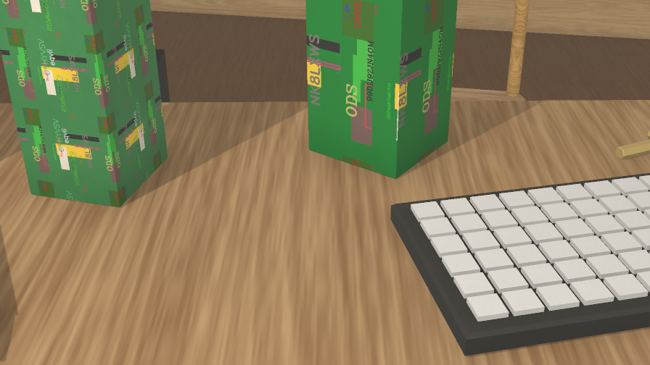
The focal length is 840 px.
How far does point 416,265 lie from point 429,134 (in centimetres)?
14.2

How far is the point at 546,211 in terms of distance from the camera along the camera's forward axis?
0.496 meters

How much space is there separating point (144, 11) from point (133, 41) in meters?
0.023

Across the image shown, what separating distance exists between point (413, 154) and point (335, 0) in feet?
0.389

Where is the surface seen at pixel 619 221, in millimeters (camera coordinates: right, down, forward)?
(172, 23, 490)

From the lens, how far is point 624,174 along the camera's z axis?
1.871ft

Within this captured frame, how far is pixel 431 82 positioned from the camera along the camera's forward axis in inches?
22.31

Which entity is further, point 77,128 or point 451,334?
point 77,128

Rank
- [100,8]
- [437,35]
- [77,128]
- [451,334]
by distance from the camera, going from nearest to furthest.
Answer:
1. [451,334]
2. [100,8]
3. [77,128]
4. [437,35]

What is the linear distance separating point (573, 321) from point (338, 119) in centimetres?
22.8

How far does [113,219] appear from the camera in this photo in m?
0.526

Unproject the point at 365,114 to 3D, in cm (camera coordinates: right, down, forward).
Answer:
(2.7, -4.5, 55.9)

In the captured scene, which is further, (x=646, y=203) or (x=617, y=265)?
(x=646, y=203)

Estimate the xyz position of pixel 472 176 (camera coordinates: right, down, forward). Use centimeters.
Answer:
(10.1, -0.4, 57.0)

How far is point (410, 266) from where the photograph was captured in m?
0.477

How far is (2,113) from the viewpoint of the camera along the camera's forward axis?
668mm

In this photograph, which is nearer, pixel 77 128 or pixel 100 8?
pixel 100 8

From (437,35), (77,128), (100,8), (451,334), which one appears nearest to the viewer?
(451,334)

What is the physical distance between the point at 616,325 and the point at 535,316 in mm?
43

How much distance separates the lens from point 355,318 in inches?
17.21

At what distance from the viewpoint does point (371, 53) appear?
0.535 m

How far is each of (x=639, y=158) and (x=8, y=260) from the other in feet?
1.390

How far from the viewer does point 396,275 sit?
1.542 ft
